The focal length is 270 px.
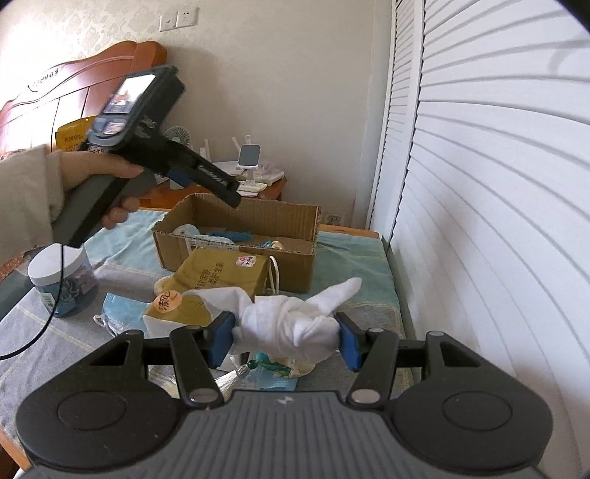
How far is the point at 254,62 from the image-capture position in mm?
820

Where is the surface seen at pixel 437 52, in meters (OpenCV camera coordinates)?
(0.214, -0.283, 0.262)

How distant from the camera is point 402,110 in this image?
0.600m

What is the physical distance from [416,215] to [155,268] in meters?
0.403

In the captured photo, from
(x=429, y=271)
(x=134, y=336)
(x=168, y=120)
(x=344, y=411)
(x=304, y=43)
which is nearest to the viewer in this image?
(x=344, y=411)

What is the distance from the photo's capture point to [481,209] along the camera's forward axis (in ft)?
0.626

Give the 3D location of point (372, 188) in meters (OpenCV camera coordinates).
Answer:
(0.326, -0.246, 0.970)

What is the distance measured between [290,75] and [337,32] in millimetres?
247

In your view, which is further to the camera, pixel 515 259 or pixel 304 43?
pixel 304 43

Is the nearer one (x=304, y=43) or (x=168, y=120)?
(x=304, y=43)

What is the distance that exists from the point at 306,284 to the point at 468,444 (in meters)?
0.317

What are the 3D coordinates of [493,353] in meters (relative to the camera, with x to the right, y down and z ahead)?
(0.149, 0.071, 0.144)

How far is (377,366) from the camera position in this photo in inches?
2.72

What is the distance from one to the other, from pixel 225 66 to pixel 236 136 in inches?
11.42

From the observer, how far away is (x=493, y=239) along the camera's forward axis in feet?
0.555

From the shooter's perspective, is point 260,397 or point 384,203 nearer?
point 260,397

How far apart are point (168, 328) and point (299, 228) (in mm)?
281

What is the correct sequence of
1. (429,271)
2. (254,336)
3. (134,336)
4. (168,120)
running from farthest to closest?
(168,120)
(429,271)
(254,336)
(134,336)

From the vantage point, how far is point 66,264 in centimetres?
27.2

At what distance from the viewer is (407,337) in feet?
1.025

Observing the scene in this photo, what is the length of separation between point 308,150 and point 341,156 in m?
0.126

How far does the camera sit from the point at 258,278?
0.291 m

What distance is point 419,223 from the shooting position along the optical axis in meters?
0.358
